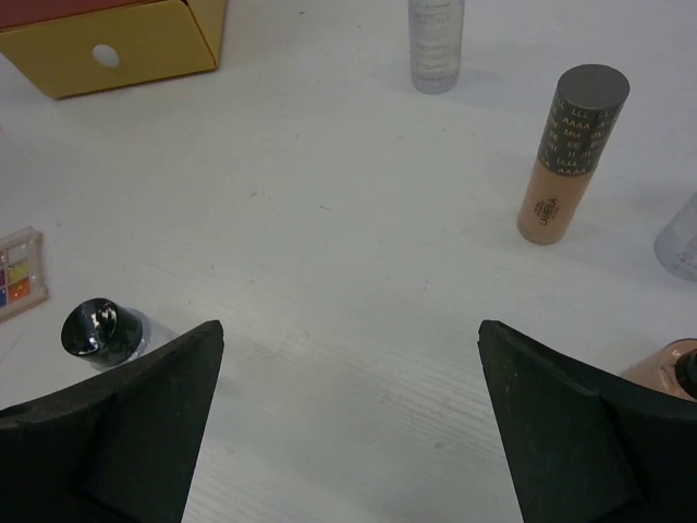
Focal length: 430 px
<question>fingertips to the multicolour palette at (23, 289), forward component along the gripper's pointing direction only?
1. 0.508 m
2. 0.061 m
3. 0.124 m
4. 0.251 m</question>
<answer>3</answer>
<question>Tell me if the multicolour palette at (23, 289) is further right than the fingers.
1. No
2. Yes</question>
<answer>1</answer>
